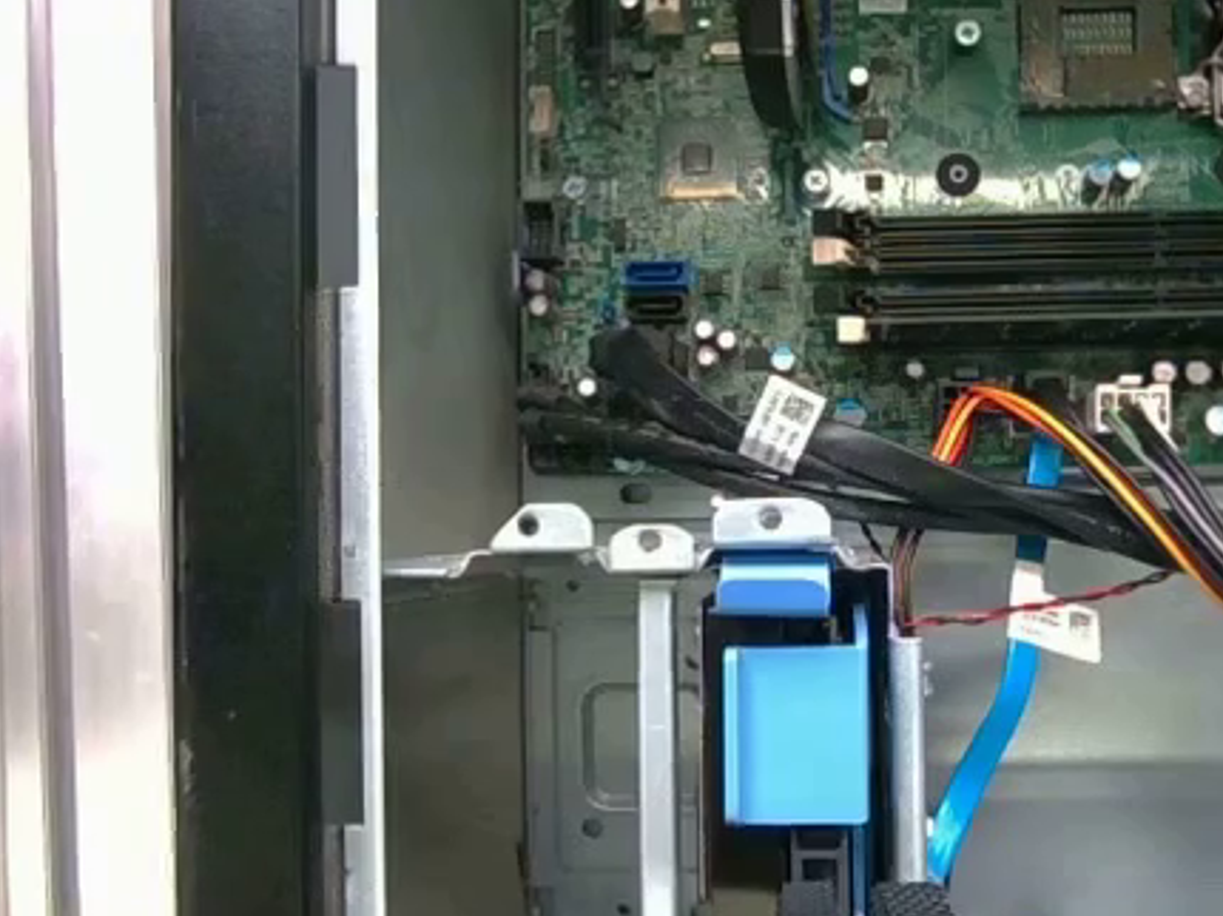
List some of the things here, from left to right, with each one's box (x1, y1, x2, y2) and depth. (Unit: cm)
- blue plastic drive caddy: [722, 609, 870, 825], 16.8 cm
- blue flat cable: [927, 438, 1064, 885], 25.6 cm

